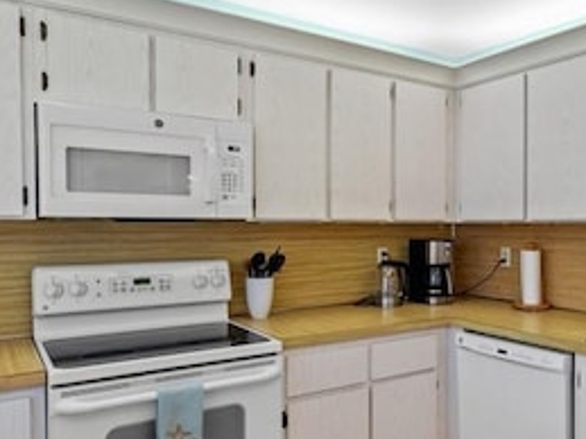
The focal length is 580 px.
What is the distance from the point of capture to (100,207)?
230 cm

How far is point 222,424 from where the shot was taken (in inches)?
85.0

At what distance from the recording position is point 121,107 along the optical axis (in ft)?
7.86

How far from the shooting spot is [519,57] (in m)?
2.74

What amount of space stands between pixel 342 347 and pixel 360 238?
92 centimetres

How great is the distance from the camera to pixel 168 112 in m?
2.48

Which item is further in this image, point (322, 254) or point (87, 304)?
point (322, 254)

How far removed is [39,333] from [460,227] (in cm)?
233

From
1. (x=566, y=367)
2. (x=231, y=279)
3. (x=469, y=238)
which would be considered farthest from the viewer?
(x=469, y=238)

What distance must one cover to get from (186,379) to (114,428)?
268 millimetres

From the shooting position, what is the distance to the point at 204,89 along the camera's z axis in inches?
100

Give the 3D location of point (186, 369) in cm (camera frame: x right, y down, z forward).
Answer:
(-35, 54, 211)

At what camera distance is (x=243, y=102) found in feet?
8.61

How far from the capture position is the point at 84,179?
2316 millimetres

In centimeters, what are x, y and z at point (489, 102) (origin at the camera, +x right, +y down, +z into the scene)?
(107, -62, 295)

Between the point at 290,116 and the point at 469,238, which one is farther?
the point at 469,238

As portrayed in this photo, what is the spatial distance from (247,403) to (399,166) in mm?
1476

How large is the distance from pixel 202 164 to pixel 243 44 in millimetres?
575

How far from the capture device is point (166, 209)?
2.41 m

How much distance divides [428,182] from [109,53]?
166 cm

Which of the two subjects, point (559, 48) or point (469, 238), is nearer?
point (559, 48)

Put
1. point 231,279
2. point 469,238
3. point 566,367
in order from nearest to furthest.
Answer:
point 566,367, point 231,279, point 469,238

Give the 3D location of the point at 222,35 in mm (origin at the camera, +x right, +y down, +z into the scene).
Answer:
(-263, -773, 2574)
